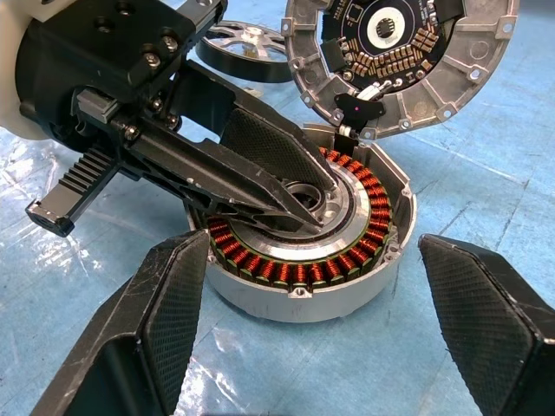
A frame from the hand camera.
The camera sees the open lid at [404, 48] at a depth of 14 cm.
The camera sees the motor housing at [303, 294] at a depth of 12 cm.
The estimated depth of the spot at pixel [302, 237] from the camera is 13 cm.
